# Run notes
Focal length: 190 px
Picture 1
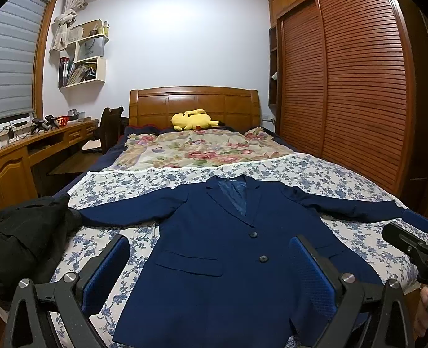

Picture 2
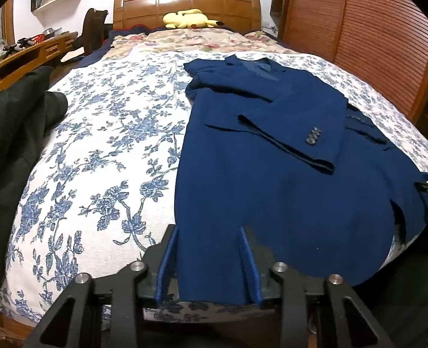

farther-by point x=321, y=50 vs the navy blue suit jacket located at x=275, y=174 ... 0.77 m
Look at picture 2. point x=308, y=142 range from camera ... 0.21 m
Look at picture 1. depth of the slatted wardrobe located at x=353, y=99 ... 0.78 m
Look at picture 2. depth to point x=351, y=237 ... 0.12 m
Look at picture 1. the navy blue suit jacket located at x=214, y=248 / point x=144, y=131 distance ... 1.46 m
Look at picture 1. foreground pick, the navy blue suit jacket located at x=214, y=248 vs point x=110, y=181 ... the navy blue suit jacket located at x=214, y=248
